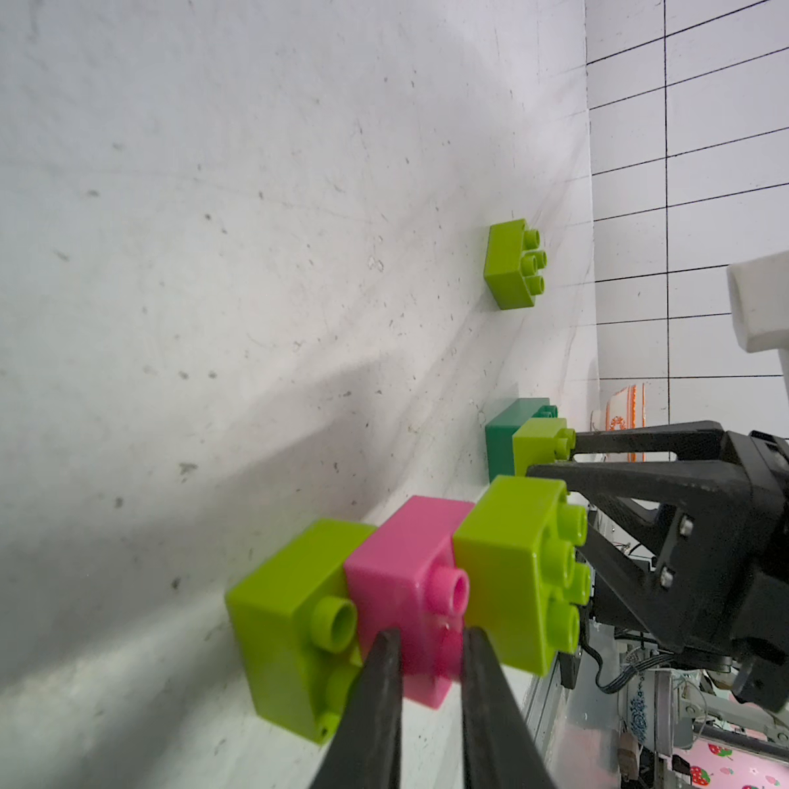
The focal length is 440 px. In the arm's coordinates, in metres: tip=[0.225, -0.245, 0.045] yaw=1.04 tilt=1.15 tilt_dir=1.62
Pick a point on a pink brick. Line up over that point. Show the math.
Pink brick: at (409, 580)
Going straight down, the gripper lands at: (412, 646)
Gap right in the image: about -0.008 m
Gap up in the image: about 0.015 m
Image right, in the arm's axes = (cos(yaw), sin(yaw)) = (cos(1.04), sin(1.04)) = (0.506, 0.862)
Image up, in the arm's axes = (-sin(yaw), cos(yaw)) = (-0.862, 0.506)
Move = gap right * image right + gap up * image up = -0.008 * (0.506, 0.862) + 0.015 * (-0.862, 0.506) = (-0.017, 0.001) m
Goal = tip + move = (0.225, -0.245) + (-0.017, 0.001) = (0.208, -0.244) m
Distance to move = sqrt((-0.017)^2 + 0.001^2) = 0.017 m
Already lined up (within 0.02 m)? 0.017 < 0.02, so yes
